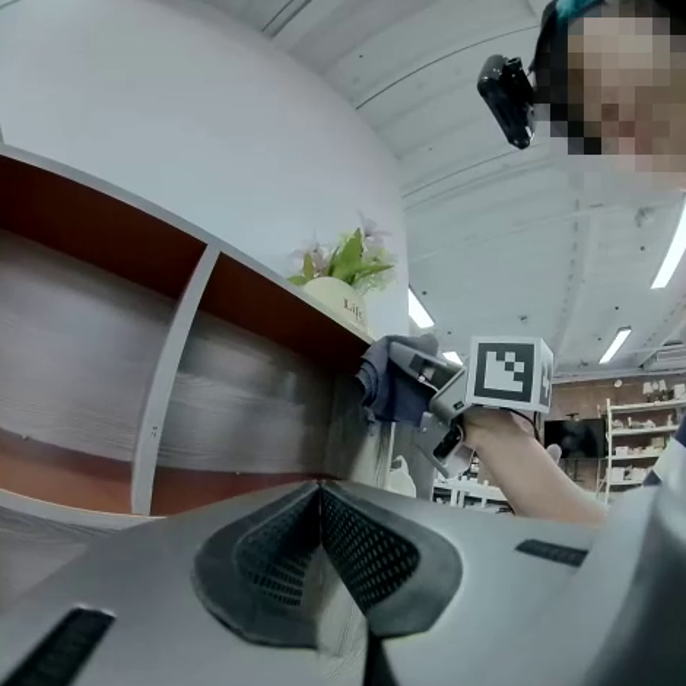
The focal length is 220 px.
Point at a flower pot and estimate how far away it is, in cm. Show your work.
Position in the image: (329, 292)
Endpoints: (316, 279), (366, 320)
Size in the image = √((366 − 316)² + (320 − 279)²) = 65 px
Physical size ≈ 9.3 cm
Depth = focal length × physical size ÷ size in the image = 220 × 9.3 ÷ 65 = 31.5 cm
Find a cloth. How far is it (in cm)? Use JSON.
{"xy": [393, 397], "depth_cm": 29.3}
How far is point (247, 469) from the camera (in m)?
0.30
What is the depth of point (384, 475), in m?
0.31
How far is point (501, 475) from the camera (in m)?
0.18
